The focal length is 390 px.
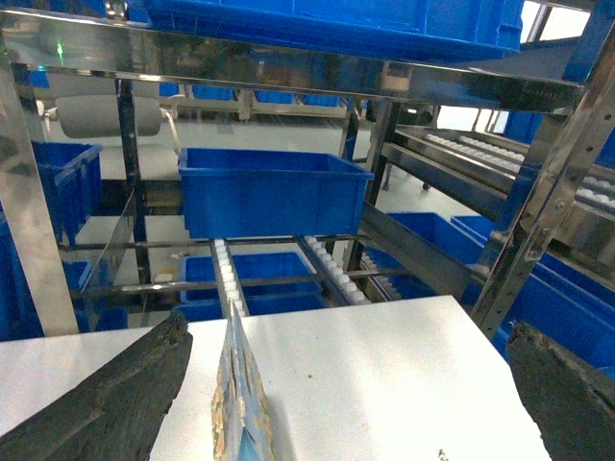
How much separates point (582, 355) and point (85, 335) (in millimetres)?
1222

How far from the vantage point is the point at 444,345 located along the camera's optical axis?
1.797ft

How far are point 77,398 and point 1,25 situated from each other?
0.355 metres

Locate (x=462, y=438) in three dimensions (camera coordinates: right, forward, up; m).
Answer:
(0.163, 0.428, -0.222)

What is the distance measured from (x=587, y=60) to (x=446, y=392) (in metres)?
0.450

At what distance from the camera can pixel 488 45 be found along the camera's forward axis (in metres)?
0.406

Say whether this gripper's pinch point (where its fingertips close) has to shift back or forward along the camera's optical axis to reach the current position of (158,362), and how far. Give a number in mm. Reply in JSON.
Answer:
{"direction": "back", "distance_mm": 20}

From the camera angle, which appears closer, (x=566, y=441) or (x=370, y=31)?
(x=566, y=441)

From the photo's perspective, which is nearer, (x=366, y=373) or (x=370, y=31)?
(x=370, y=31)

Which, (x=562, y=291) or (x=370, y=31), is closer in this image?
(x=370, y=31)

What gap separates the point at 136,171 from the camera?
3.465 ft

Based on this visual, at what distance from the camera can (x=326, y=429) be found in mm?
411

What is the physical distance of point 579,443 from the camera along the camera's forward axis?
0.077m

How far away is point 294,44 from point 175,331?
0.377 m

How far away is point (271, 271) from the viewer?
139.0 centimetres

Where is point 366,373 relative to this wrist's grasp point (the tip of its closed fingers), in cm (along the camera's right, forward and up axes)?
(5.4, 38.2, -14.5)

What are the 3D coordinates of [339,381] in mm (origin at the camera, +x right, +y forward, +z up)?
(29, 465, -172)

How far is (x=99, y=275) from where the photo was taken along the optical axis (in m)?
0.635

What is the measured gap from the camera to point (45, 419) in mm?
64

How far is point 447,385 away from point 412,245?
0.482m

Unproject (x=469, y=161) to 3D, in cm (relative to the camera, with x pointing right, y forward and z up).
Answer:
(35.1, 88.0, 17.9)

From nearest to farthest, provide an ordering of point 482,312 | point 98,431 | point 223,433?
point 98,431 → point 223,433 → point 482,312

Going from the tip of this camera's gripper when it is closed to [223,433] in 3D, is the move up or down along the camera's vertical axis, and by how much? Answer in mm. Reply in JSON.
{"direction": "down", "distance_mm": 158}

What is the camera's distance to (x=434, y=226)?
169.1 centimetres

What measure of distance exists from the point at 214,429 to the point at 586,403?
38.0 centimetres

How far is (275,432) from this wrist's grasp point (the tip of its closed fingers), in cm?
35.1

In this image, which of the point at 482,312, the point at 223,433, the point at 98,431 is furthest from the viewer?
the point at 482,312
